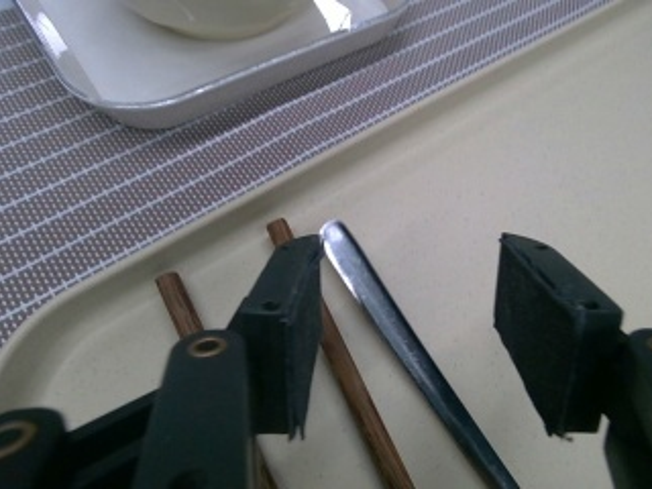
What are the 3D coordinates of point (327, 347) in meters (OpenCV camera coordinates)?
(0.001, 0.030, 0.130)

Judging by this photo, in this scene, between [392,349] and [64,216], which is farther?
[64,216]

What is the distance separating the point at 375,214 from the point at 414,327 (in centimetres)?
4.2

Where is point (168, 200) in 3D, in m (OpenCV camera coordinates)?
(-0.054, -0.015, 0.158)

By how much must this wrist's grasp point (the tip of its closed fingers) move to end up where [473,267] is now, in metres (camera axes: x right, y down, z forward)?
(0.030, 0.000, 0.033)

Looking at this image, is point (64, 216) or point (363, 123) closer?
point (64, 216)

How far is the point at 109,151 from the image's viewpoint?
0.551 ft

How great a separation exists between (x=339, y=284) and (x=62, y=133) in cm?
11.9

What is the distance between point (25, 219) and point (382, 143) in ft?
0.403

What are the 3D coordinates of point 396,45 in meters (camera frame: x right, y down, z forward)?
(0.033, -0.092, 0.202)

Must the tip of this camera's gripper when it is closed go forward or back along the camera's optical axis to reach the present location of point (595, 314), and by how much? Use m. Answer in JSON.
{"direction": "back", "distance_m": 0.046}

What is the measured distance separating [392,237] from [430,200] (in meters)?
0.022

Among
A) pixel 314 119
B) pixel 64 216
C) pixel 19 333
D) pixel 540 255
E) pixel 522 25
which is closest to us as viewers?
pixel 540 255

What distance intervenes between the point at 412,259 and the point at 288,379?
0.273 feet

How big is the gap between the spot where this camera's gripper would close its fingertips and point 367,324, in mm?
30

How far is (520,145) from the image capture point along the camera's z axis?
0.171m

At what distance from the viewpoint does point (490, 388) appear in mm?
127

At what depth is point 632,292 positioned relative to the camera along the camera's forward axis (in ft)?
0.465

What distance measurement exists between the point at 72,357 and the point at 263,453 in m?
0.060

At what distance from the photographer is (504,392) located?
0.126 meters

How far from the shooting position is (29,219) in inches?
6.06

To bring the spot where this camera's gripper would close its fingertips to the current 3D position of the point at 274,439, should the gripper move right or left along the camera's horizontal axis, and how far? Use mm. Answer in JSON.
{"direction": "left", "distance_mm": 34}

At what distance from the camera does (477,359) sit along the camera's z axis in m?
0.131

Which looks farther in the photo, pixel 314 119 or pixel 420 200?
pixel 314 119

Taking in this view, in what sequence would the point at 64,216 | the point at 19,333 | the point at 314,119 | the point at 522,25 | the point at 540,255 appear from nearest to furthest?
the point at 540,255 → the point at 19,333 → the point at 64,216 → the point at 314,119 → the point at 522,25

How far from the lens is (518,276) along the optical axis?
0.087 m

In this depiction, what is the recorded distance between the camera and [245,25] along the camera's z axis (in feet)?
0.586
